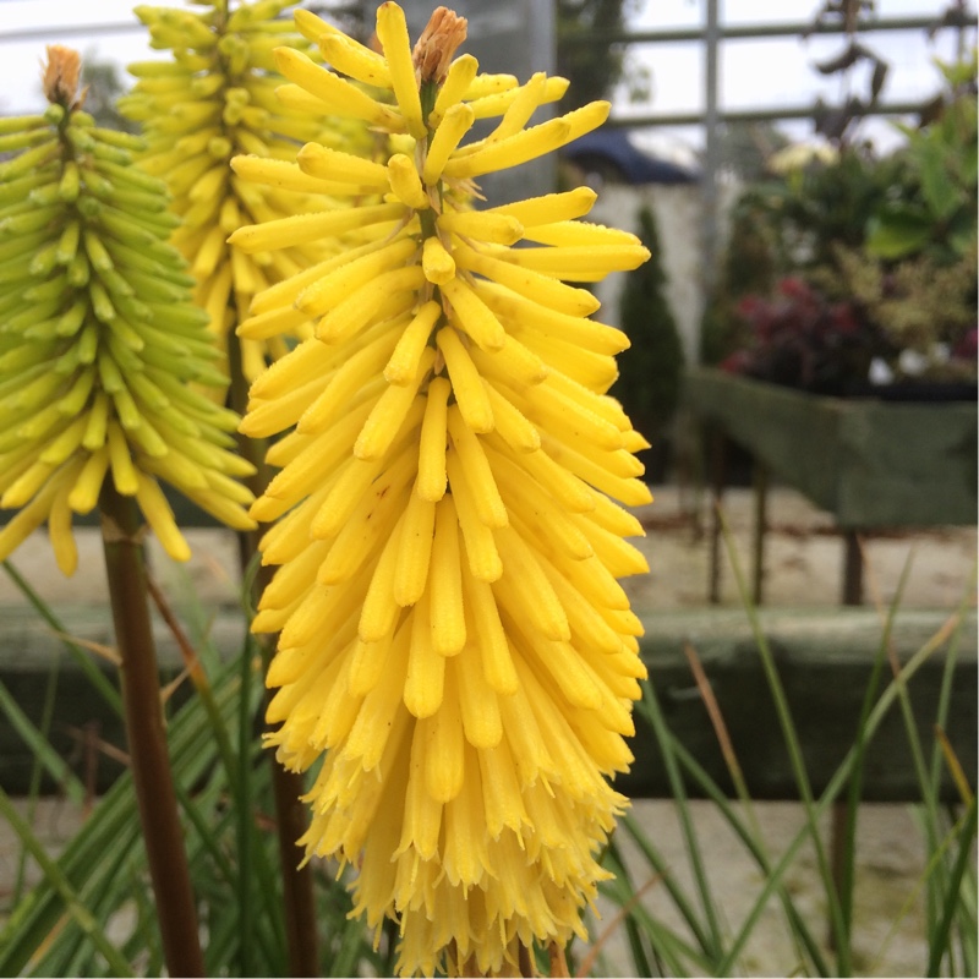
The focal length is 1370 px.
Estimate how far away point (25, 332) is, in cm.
28.7
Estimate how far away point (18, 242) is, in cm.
29.0
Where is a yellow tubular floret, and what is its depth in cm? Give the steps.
Position in the image: (335, 91)
Endpoints: (275, 55), (403, 131)
Apparent span = sqrt((403 - 275)^2 + (131 - 55)^2) = 149 px
Real span: about 2.9 cm
Distance from the camera = focal length * real span / apparent span = 1370 * 2.9 / 149 = 26.7 cm
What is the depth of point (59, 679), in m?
0.374
